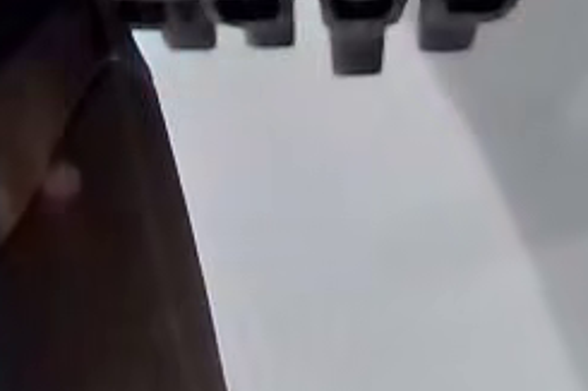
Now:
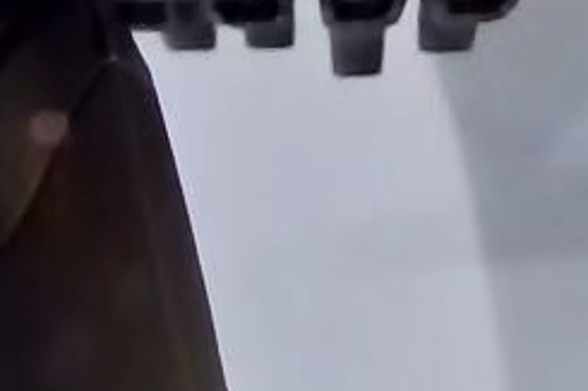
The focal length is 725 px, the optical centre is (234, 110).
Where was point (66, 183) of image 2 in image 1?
on the gripper
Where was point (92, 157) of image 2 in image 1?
on the gripper
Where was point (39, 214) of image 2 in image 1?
on the gripper
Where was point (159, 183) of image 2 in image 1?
on the gripper
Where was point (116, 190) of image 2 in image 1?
on the gripper
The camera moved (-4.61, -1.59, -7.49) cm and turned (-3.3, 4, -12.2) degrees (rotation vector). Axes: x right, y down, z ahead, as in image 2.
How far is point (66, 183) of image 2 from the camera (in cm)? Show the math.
Match in image 1: it moves with the camera, so can't triangulate
Estimated depth ≈ 4.5 cm
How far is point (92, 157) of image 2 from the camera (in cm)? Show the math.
Match in image 1: it moves with the camera, so can't triangulate
Estimated depth ≈ 4.8 cm
